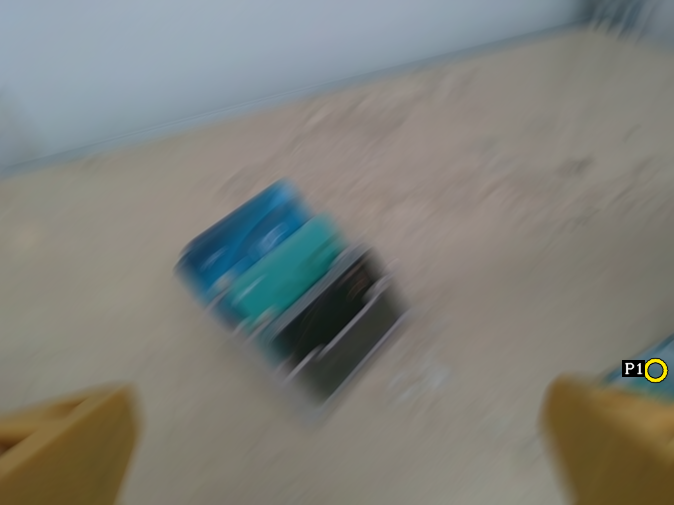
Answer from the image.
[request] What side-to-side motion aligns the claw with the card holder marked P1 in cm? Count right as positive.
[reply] +20.2
